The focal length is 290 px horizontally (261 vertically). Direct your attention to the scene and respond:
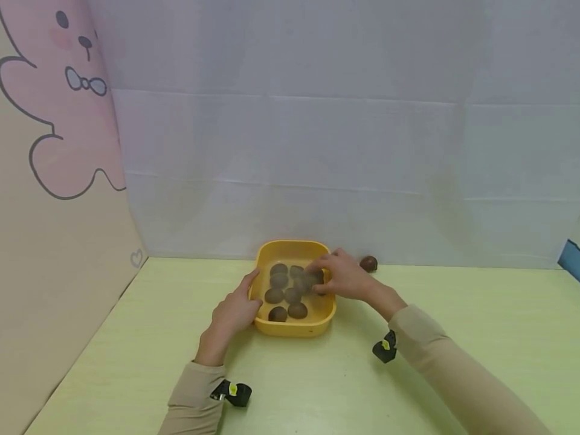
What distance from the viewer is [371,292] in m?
0.459

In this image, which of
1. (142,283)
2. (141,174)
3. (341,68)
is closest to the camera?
(341,68)

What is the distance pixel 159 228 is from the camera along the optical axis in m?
0.667

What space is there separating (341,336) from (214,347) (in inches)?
9.11

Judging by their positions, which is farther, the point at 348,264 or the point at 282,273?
the point at 282,273

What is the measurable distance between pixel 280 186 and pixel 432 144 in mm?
306

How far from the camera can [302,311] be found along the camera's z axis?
1.877 feet

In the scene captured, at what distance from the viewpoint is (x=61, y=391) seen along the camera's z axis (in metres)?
0.447

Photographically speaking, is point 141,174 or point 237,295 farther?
point 141,174

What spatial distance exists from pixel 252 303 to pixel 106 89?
535mm

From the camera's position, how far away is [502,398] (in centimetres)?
32.9

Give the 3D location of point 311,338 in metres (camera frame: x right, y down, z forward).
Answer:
(0.039, 0.246, 0.529)

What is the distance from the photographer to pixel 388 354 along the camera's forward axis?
44.3cm

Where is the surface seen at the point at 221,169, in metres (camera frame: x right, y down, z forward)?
(-0.144, -0.111, 0.601)

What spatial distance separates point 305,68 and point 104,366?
65.3 centimetres

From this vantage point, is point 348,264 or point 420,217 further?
point 420,217

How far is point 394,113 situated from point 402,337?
41.0 centimetres

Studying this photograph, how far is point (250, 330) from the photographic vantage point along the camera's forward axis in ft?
1.811

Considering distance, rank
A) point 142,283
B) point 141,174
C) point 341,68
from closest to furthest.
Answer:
1. point 341,68
2. point 141,174
3. point 142,283

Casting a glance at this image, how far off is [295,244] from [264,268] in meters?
0.093

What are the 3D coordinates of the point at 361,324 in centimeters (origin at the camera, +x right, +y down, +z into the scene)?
(13.1, 22.0, 53.7)

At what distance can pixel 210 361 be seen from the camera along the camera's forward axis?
406 mm

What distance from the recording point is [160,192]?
0.631 m
